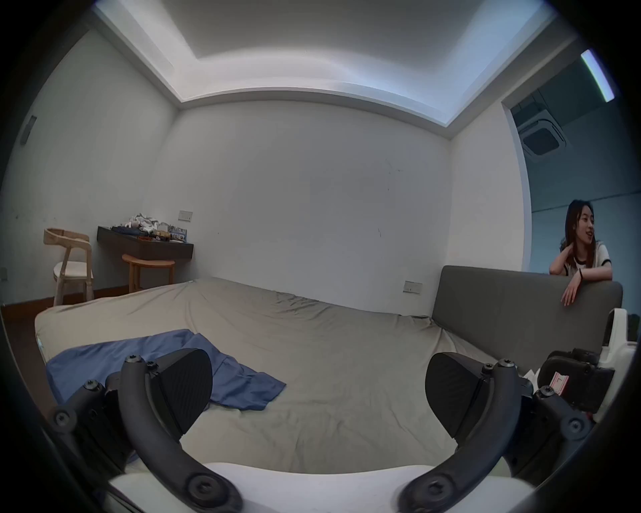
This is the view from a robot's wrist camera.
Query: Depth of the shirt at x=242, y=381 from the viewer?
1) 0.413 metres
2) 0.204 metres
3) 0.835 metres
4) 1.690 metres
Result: 1) 0.413 metres
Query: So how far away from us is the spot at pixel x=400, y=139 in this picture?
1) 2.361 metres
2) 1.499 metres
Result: 2) 1.499 metres
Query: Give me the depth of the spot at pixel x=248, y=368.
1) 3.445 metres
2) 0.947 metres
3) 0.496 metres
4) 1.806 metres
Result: 3) 0.496 metres
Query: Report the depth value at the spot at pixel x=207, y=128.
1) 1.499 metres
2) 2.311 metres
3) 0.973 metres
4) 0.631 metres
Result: 1) 1.499 metres
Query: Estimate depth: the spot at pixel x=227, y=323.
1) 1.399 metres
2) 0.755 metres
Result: 2) 0.755 metres
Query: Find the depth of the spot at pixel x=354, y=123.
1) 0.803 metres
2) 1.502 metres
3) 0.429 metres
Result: 2) 1.502 metres
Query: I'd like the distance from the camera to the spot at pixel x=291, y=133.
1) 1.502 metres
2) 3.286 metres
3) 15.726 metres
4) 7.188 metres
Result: 1) 1.502 metres
